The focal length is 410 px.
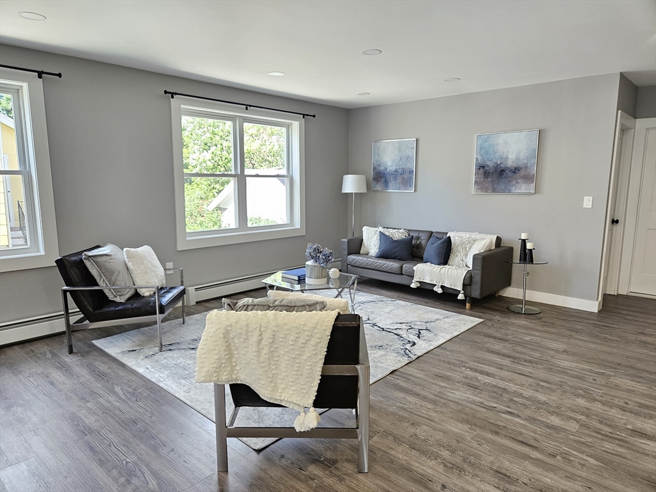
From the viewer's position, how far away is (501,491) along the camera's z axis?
6.23 feet

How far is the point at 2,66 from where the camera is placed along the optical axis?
3381 mm

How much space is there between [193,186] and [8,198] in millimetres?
1771

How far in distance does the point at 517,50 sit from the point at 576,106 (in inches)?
58.4

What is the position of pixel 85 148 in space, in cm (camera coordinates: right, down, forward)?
(-230, -92, 393)

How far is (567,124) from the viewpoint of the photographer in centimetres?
459

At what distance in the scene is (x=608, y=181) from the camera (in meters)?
4.39

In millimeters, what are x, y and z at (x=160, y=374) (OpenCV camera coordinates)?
(-1240, 951, 3064)

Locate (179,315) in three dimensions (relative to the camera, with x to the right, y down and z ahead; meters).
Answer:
(-1.59, 0.74, 4.42)

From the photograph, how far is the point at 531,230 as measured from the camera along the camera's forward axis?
496 cm

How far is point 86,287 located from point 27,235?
3.15 feet

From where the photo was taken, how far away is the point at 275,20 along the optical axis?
2873mm

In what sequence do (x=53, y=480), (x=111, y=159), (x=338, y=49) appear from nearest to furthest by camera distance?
(x=53, y=480) → (x=338, y=49) → (x=111, y=159)

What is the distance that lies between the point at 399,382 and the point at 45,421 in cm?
226

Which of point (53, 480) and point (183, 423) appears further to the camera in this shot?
point (183, 423)

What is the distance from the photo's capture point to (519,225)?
199 inches

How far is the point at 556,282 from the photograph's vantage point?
15.9ft

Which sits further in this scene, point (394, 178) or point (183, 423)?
point (394, 178)

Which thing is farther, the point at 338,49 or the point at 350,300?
the point at 350,300

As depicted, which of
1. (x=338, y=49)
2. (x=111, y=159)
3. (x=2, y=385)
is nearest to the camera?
(x=2, y=385)

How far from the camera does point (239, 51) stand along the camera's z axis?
11.8ft

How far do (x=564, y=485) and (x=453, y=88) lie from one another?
14.1ft

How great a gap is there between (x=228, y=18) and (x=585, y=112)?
12.5 ft
